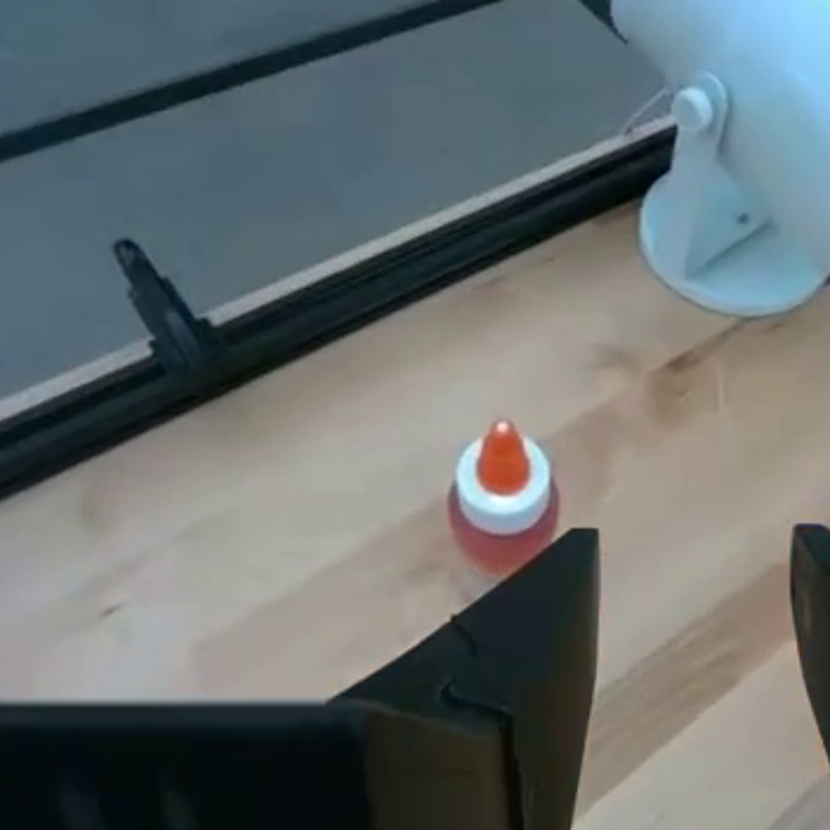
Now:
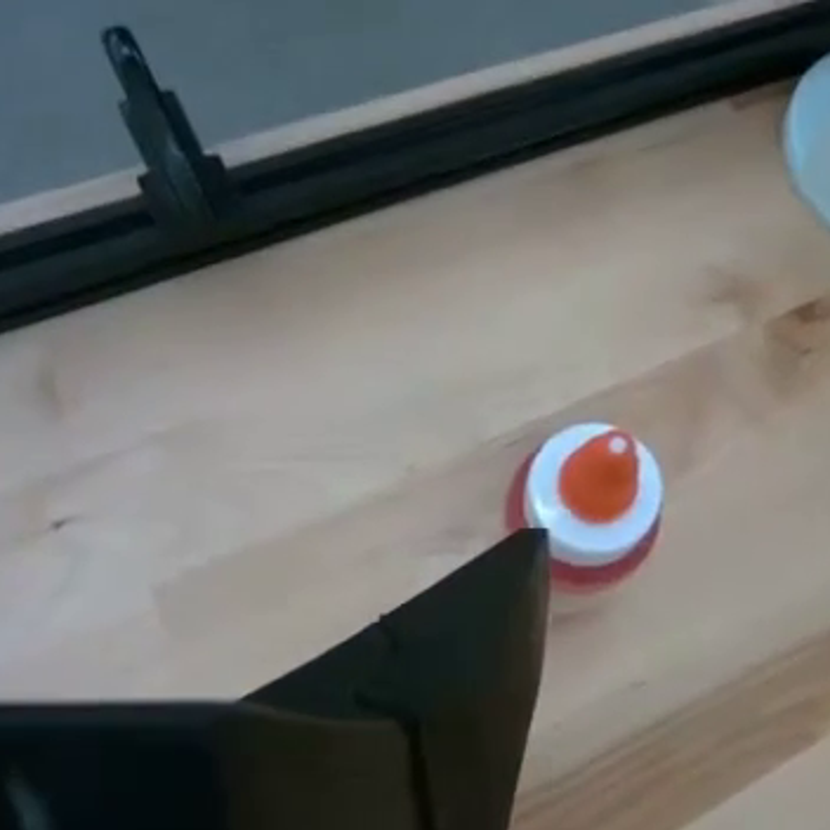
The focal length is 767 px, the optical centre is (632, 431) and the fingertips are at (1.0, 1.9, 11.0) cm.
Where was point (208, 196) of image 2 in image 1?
[203, 348]
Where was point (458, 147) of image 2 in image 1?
[391, 284]
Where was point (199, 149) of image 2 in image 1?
[192, 316]
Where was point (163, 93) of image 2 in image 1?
[163, 280]
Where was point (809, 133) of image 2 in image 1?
[654, 232]
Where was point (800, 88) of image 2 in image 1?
[645, 203]
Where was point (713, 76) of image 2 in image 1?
[578, 205]
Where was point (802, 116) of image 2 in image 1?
[649, 222]
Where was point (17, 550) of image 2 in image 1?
[78, 635]
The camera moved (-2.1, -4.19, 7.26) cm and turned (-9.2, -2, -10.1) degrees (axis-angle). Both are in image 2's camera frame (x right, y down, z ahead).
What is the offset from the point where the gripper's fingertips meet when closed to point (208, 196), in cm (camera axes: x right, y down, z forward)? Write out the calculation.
In image 1: (203, 348)
Lens distortion: small
Without the rotation = (203, 348) rotated by (9.2, 2, 10.1) degrees = (254, 149)
Disparity in y = 149 - 196 = -47 px
Pixels from centre = 149 - 431 = -282 px
Depth = (focal length * move down - pixels from centre * move ahead) / disparity = (767 * (-4.19) - (-282) * 7.26) / (-47) = (-3213.73 - (-2047.32)) / (-47) = -1166.41 / (-47) = 24.8 cm
Right of the camera ≈ -13.9 cm
Down from the camera ≈ -7.7 cm
From the fingertips = (right, down, depth) - fingertips = (-13.9, -7.7, 24.8) - (1.0, 1.9, 11.0) = (-14.9, -9.6, 13.8) cm
Would the fingertips close on that exact spot? no
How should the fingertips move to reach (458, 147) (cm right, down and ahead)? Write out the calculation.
In image 1: (391, 284)
Lens distortion: small
Without the rotation = (391, 284) rotated by (9.2, 2, 10.1) degrees = (451, 114)
Disparity in y = 114 - 147 = -33 px
Pixels from centre = 114 - 431 = -317 px
Depth = (focal length * move down - pixels from centre * move ahead) / disparity = (767 * (-4.19) - (-317) * 7.26) / (-33) = (-3213.73 - (-2301.42)) / (-33) = -912.31 / (-33) = 27.6 cm
Right of the camera = (x - centre x) * depth / focal length = (458 - 632) * 27.6 / 767 = -6.3 cm
Down from the camera = (y - centre y) * depth / focal length = (147 - 431) * 27.6 / 767 = -10.2 cm
From the fingertips = (right, down, depth) - fingertips = (-6.3, -10.2, 27.6) - (1.0, 1.9, 11.0) = (-7.3, -12.1, 16.6) cm
Would the fingertips close on that exact spot? no
